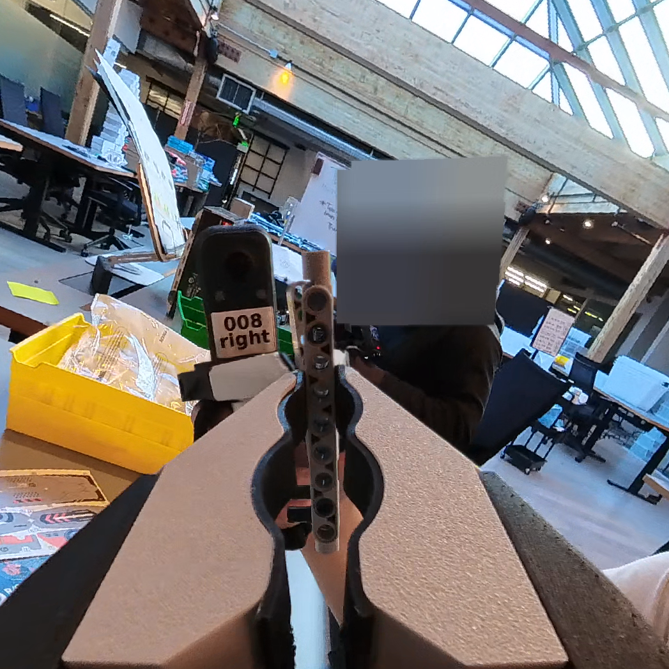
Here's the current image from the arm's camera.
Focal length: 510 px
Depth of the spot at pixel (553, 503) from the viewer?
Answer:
Approx. 144.6 inches.
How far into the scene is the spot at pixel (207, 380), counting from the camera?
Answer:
Approx. 9.2 inches.
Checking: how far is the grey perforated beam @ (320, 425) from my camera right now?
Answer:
Approx. 5.3 inches.
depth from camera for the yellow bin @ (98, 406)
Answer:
Approx. 23.0 inches.
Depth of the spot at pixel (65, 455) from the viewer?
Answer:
Approx. 23.1 inches.
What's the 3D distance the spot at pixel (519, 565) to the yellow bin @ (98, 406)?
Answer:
Approx. 23.6 inches.
